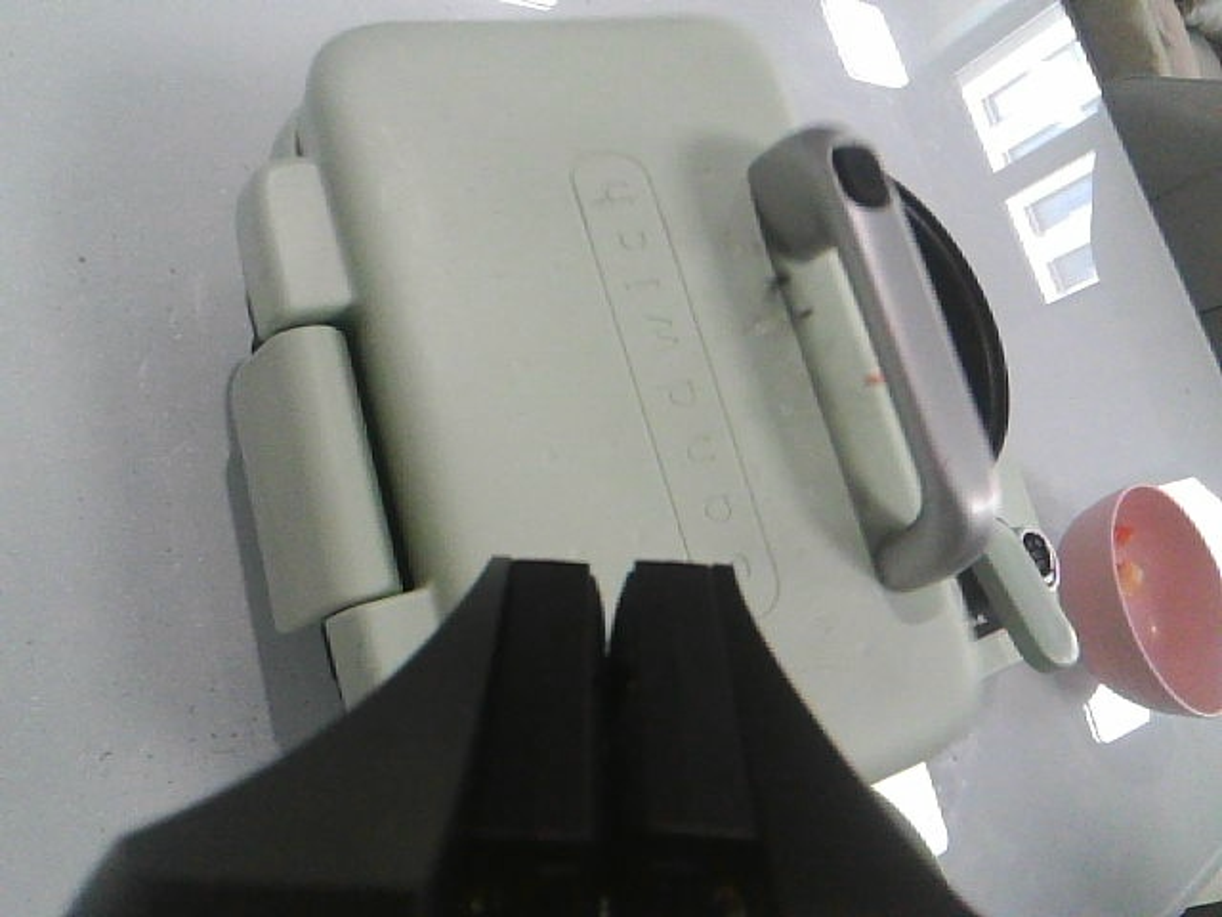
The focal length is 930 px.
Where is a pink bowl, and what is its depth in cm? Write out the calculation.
Position in the image: (1138, 568)
Edge pixels: (1140, 486), (1140, 703)
Size in pixels = 703 - 486 = 217 px
True size ≈ 12.9 cm
Distance = focal length × true size / size in pixels = 930 × 12.9 / 217 = 55.3 cm
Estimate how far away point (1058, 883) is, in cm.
49.0
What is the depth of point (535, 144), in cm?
28.6
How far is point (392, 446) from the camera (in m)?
0.26
